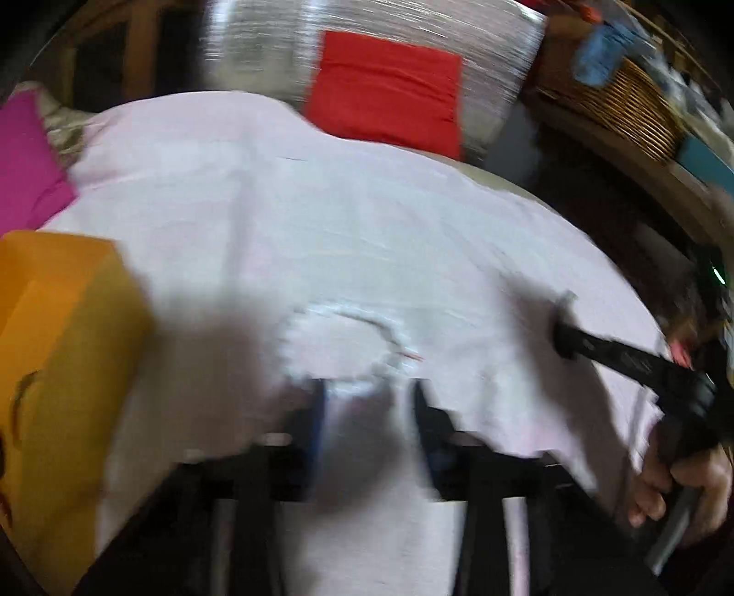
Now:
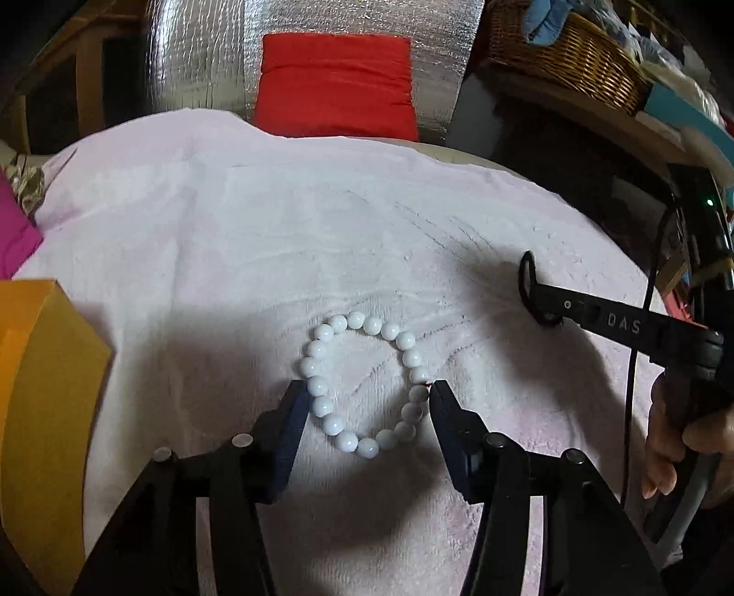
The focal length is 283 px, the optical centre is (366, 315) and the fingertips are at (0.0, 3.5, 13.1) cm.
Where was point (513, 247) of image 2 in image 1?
[540, 279]
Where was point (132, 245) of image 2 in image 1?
[179, 217]
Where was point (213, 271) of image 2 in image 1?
[265, 259]
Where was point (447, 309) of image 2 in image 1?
[481, 328]
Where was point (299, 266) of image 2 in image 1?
[349, 267]
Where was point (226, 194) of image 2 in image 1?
[278, 184]
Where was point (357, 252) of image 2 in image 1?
[404, 263]
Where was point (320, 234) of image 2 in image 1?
[369, 240]
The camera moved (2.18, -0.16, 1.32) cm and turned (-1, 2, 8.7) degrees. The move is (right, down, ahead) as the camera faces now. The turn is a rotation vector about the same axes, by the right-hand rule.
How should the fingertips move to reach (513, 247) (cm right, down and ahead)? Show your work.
Same point in image 1: (540, 279)
Lens distortion: too large to triangulate
Estimated depth ≈ 24.4 cm
Right of the camera ≈ 14.3 cm
Down from the camera ≈ -6.6 cm
From the fingertips = (right, down, depth) - fingertips = (14.3, -6.6, 24.4) - (0.0, 3.5, 13.1) = (14.3, -10.1, 11.3) cm
Between the fingers? no
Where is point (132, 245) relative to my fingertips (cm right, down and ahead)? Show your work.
Same point in image 1: (179, 217)
Lens distortion: too large to triangulate
Estimated depth ≈ 18.4 cm
Right of the camera ≈ -21.1 cm
Down from the camera ≈ -6.3 cm
From the fingertips = (right, down, depth) - fingertips = (-21.1, -6.3, 18.4) - (0.0, 3.5, 13.1) = (-21.1, -9.8, 5.3) cm
Between the fingers? no
